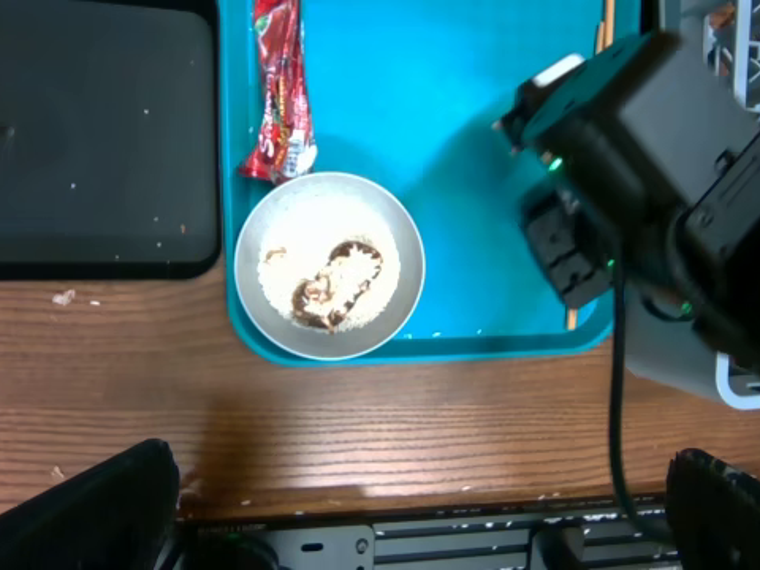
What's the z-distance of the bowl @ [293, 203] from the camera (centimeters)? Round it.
I'd estimate 34 centimeters.
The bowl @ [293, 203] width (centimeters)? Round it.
It measures about 12 centimeters.
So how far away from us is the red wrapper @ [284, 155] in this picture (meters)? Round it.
I'd estimate 0.32 meters.
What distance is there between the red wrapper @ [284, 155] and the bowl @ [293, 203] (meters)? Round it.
0.03 meters or so.
